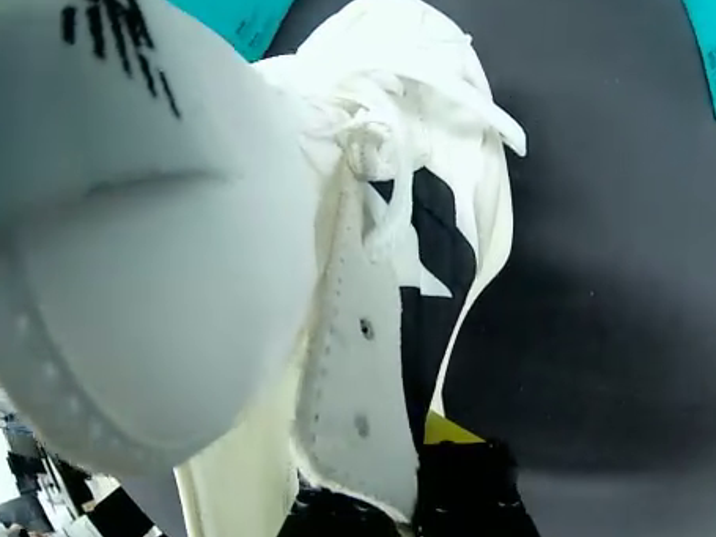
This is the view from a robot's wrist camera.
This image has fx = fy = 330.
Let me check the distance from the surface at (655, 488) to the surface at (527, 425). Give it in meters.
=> Just about 0.129 m.
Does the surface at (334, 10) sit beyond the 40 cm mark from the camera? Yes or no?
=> no
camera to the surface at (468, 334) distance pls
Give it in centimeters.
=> About 19.1 cm.
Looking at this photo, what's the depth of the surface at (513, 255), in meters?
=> 0.183 m or so.
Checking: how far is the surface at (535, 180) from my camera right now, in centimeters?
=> 17.9 cm.
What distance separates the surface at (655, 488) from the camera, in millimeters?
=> 122 mm from the camera.
